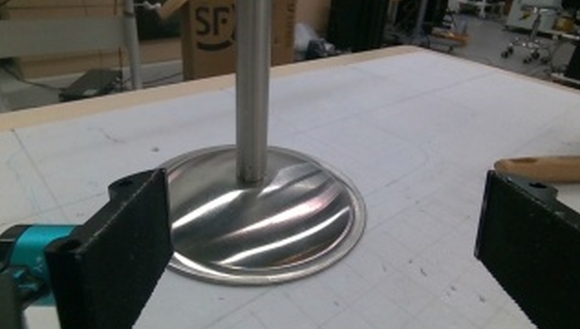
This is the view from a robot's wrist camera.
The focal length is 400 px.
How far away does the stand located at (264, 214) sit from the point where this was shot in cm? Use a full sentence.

Measured from the camera, the stand located at (264, 214) is 23.1cm away.

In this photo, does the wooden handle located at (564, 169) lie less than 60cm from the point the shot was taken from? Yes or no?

Yes.

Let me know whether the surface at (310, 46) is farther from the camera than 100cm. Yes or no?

Yes.

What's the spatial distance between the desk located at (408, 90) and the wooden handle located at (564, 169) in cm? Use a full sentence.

The desk located at (408, 90) and the wooden handle located at (564, 169) are 21.2cm apart.

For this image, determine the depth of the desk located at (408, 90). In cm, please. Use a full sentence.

The desk located at (408, 90) has a depth from the camera of 48.6cm.

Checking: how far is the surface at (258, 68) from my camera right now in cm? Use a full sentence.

Measured from the camera, the surface at (258, 68) is 21.1cm away.

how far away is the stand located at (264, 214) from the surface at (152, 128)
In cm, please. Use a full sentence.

The straight-line distance between the surface at (152, 128) and the stand located at (264, 214) is 16.4cm.

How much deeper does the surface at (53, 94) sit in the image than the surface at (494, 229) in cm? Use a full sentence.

The front-to-back separation from the surface at (494, 229) back to the surface at (53, 94) is 194.4cm.

